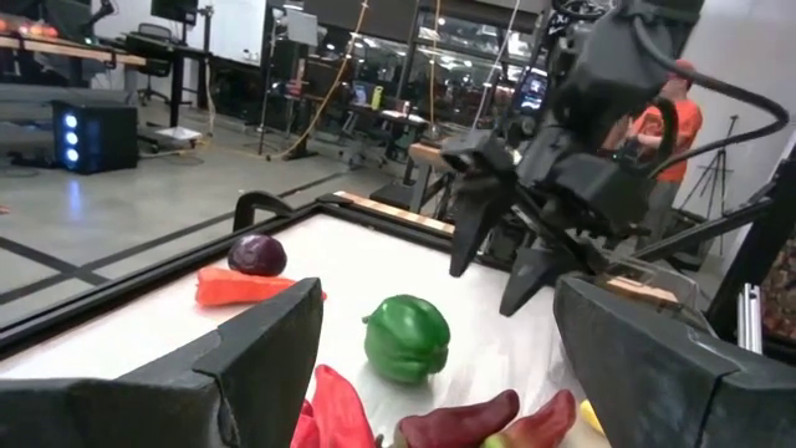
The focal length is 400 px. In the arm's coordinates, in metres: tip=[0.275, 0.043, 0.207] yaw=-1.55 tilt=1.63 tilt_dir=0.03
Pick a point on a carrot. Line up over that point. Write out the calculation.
Carrot: pixel (243, 286)
Going straight down, the gripper lands: below the picture
Offset right in the picture ≈ -0.148 m
Offset up in the picture ≈ 0.311 m
Picture right, in the arm's axes = (cos(yaw), sin(yaw)) = (cos(-1.55), sin(-1.55)) = (0.021, -1.000)
Picture up, in the arm's axes = (-sin(yaw), cos(yaw)) = (1.000, 0.021)
Move = offset right × picture right + offset up × picture up = -0.148 × (0.021, -1.000) + 0.311 × (1.000, 0.021) = (0.308, 0.155) m
Goal = tip + move = (0.275, 0.043) + (0.308, 0.155) = (0.583, 0.198) m
Length of the move = √(0.308² + 0.155²) = 0.345 m
Lined up to begin with (within 0.02 m)? 0.345 ≥ 0.02, so no
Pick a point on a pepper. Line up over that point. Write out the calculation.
Pepper: pixel (407, 336)
Going straight down, the gripper lands: below the picture
Offset right in the picture ≈ 0.033 m
Offset up in the picture ≈ 0.233 m
Picture right, in the arm's axes = (cos(yaw), sin(yaw)) = (cos(-1.55), sin(-1.55)) = (0.021, -1.000)
Picture up, in the arm's axes = (-sin(yaw), cos(yaw)) = (1.000, 0.021)
Move = offset right × picture right + offset up × picture up = 0.033 × (0.021, -1.000) + 0.233 × (1.000, 0.021) = (0.234, -0.028) m
Goal = tip + move = (0.275, 0.043) + (0.234, -0.028) = (0.509, 0.015) m
Length of the move = √(0.234² + (-0.028)²) = 0.236 m
Lined up to begin with (within 0.02 m)? 0.236 ≥ 0.02, so no
